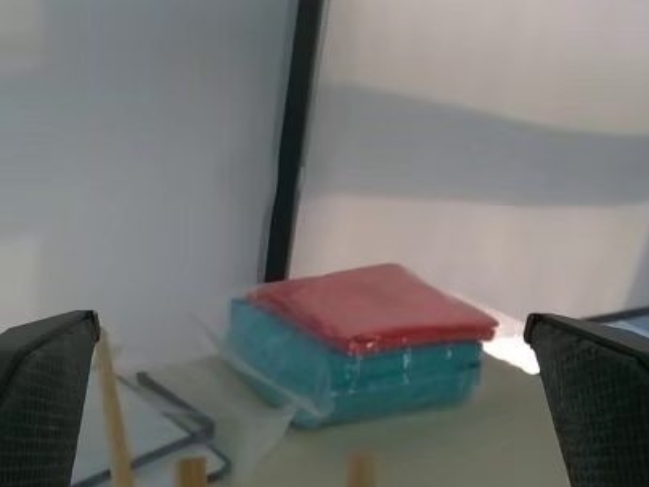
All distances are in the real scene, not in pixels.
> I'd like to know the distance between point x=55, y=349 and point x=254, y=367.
About 0.512 m.
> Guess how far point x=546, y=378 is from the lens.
0.101 m from the camera.
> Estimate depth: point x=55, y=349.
Somewhere near 0.080 m.
